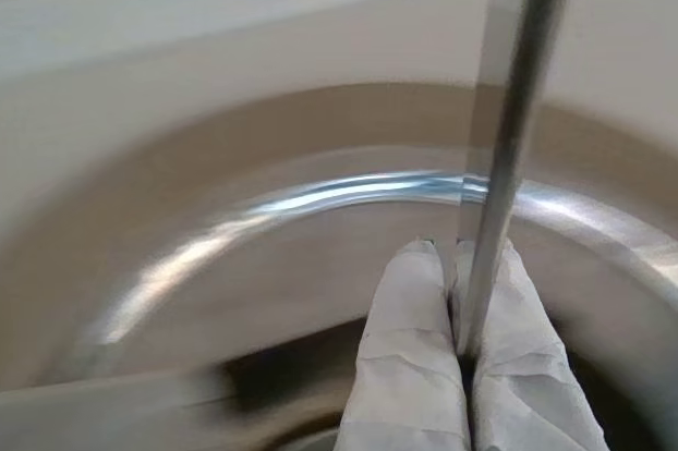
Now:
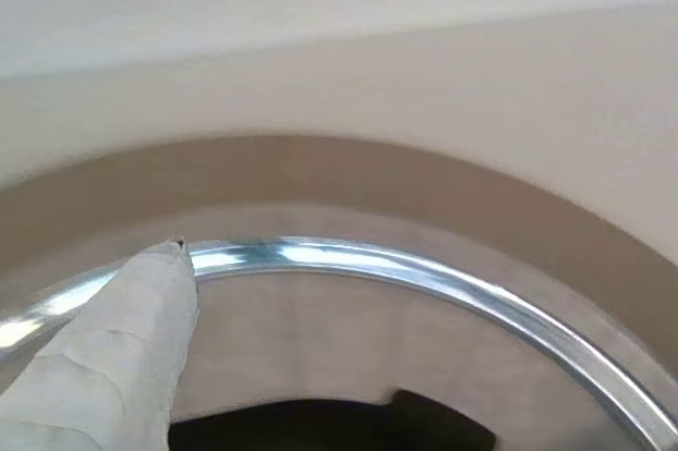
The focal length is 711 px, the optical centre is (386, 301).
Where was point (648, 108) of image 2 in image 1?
[654, 41]
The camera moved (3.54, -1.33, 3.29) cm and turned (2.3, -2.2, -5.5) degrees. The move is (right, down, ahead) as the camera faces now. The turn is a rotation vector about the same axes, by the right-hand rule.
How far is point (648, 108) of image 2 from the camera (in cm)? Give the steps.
In image 1: (654, 41)
Lens distortion: small
Without the rotation = (654, 41) rotated by (-2.3, 2.2, 5.5) degrees = (704, 97)
Shift in x = 704 - 648 = 56 px
Pixels from centre = 704 - 386 = 318 px
Depth = (focal length × move right - pixels from centre × move ahead) / shift = (711 × 3.54 - 318 × 3.29) / 56 = (2516.94 - 1046.22) / 56 = 1470.72 / 56 = 26.3 cm
